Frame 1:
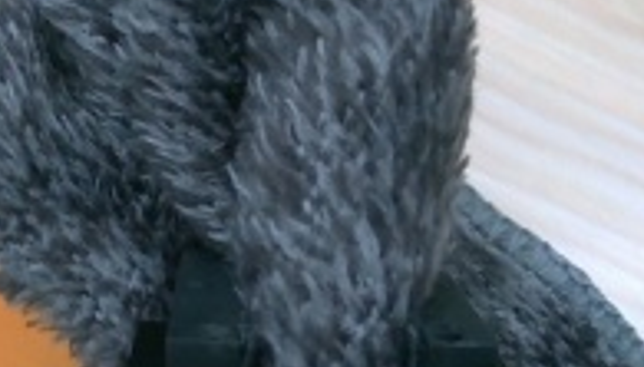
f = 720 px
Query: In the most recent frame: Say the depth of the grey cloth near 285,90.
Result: The depth is 7.7cm.
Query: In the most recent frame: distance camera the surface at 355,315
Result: 7.5cm, roughly.
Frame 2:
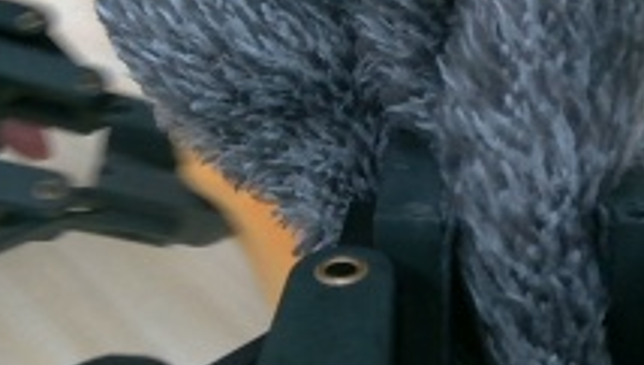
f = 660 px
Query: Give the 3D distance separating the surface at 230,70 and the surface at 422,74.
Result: Around 2.8cm, point to point.
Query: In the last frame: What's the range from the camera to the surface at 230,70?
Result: About 9.5cm from the camera.
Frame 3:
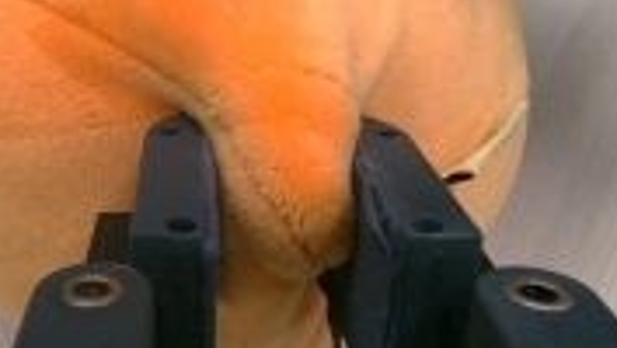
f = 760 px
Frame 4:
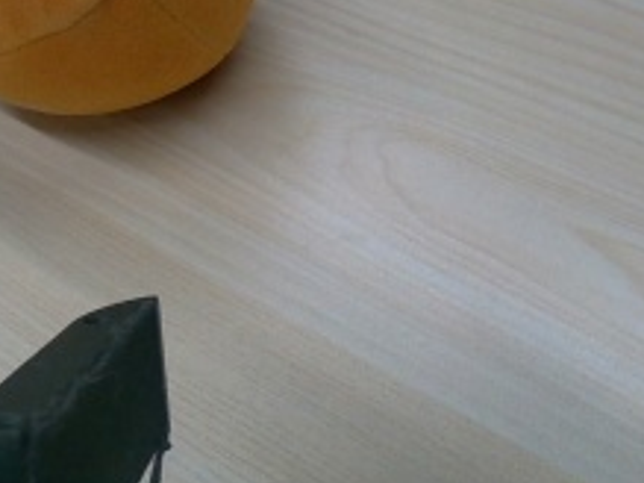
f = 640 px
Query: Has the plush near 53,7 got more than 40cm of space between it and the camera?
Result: no
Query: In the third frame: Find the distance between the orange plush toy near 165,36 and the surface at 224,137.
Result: 1.4cm or so.
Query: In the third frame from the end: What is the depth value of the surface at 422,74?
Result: I'd say 8.6cm.
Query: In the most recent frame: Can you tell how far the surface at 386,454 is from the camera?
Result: It's 16.5cm away.
